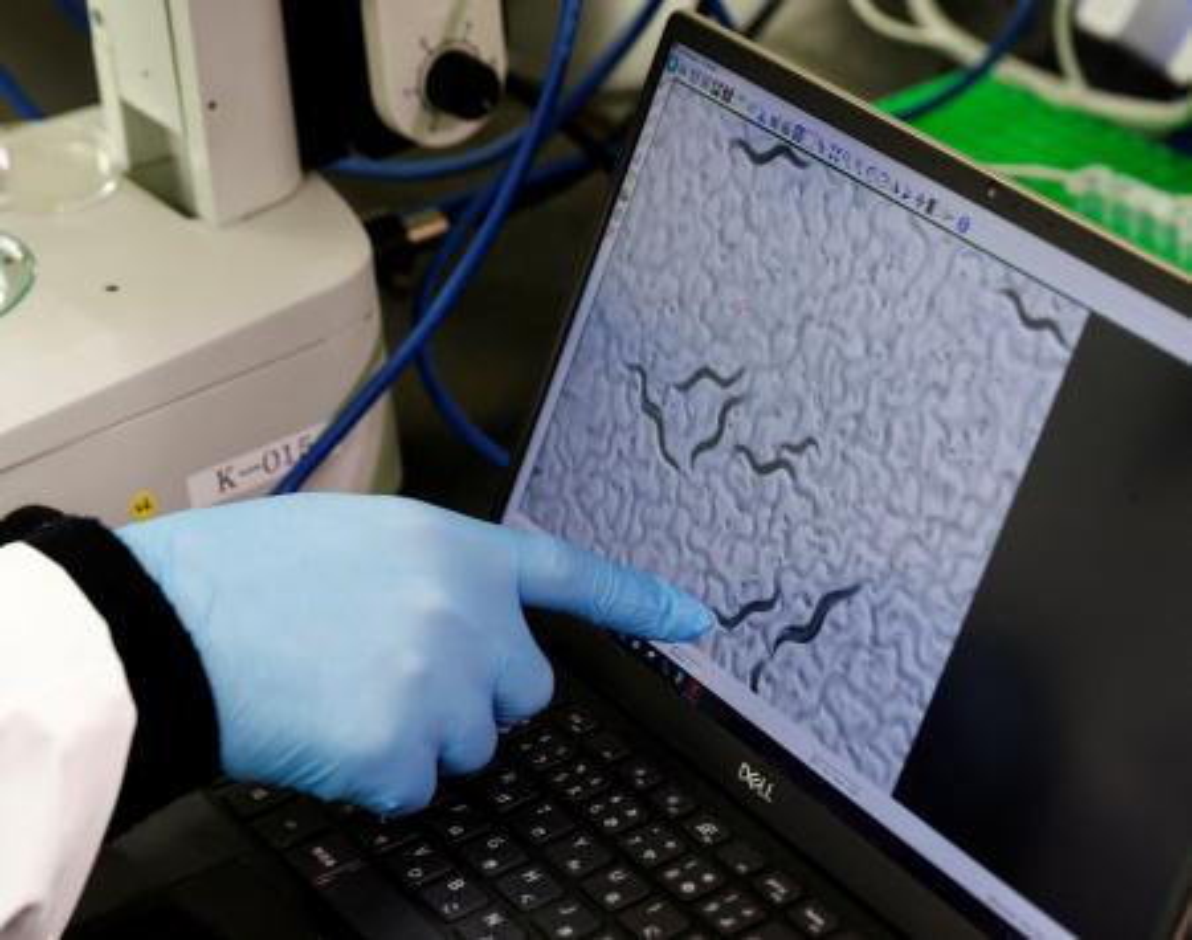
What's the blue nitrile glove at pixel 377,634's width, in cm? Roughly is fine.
10

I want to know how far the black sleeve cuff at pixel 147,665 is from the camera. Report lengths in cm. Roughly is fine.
70

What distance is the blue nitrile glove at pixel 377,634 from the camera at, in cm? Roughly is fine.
73

